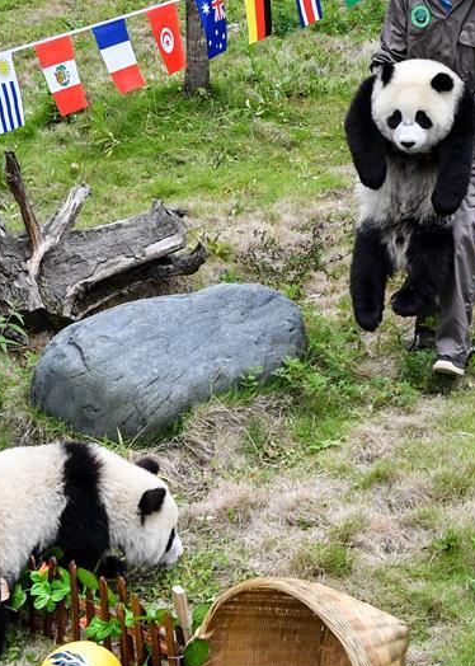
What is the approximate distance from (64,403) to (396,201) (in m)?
1.59

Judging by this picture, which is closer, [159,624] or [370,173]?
[159,624]

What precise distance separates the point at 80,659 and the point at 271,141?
516cm

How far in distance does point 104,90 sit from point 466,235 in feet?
14.7

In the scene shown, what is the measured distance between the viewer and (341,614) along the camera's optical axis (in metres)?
3.25

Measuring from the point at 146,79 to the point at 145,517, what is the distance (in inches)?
217

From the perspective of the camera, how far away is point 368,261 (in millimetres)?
5239

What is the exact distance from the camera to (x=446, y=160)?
4.90 metres

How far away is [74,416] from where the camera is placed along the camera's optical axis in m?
5.00

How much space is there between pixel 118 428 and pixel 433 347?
153cm

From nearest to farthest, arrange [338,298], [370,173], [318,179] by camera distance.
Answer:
1. [370,173]
2. [338,298]
3. [318,179]

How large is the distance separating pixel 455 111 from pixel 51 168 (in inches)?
145

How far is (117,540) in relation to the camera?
4.12 metres

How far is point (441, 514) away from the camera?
4.50 meters

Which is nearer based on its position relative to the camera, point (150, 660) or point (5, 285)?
point (150, 660)

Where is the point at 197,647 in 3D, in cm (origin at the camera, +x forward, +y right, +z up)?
(350, -11, -87)

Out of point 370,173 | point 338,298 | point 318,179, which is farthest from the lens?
point 318,179

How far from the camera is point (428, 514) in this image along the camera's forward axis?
4.50 m

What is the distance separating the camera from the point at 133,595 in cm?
375

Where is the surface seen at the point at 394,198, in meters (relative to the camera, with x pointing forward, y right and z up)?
(5.14, 0.65, 0.56)

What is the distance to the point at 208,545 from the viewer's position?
4402mm

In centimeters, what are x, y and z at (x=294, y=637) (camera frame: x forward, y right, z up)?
(376, 17, -91)
